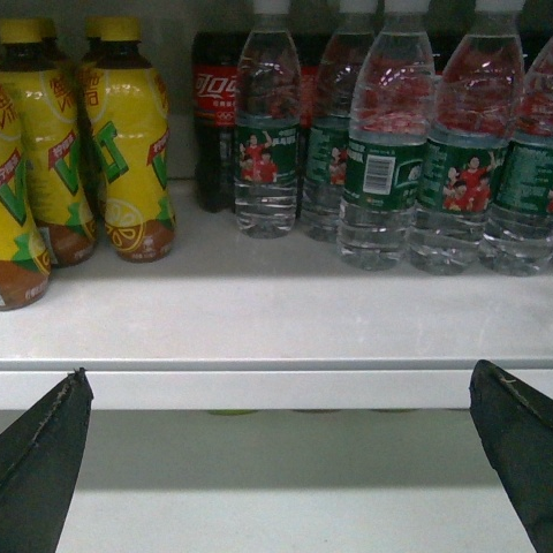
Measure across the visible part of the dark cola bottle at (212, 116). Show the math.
Real size: about 18.8 cm
Edges: (203, 208), (221, 31)
Apparent size = sqrt((221 - 203)^2 + (208 - 31)^2) = 178 px
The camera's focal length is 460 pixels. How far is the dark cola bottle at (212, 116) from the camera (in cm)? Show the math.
Distance from the camera = focal length * real size / apparent size = 460 * 18.8 / 178 = 48.6 cm
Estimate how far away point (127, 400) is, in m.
0.324
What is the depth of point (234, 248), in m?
0.471
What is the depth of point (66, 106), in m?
0.369
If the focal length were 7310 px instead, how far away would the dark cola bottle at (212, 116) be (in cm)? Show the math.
Distance from the camera = focal length * real size / apparent size = 7310 * 18.8 / 178 = 772.1 cm
